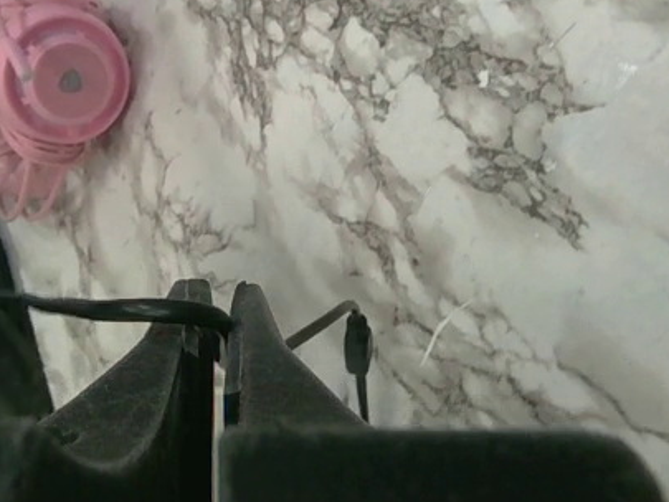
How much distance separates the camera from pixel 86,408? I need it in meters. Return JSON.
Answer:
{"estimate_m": 0.081}
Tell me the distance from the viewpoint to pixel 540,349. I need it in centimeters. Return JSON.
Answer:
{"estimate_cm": 30.0}
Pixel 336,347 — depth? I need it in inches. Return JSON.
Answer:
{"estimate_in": 14.6}
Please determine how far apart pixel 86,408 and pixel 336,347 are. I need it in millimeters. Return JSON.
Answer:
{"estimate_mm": 293}
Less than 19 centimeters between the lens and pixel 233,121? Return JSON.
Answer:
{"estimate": false}
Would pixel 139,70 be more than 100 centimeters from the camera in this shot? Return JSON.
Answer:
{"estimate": false}
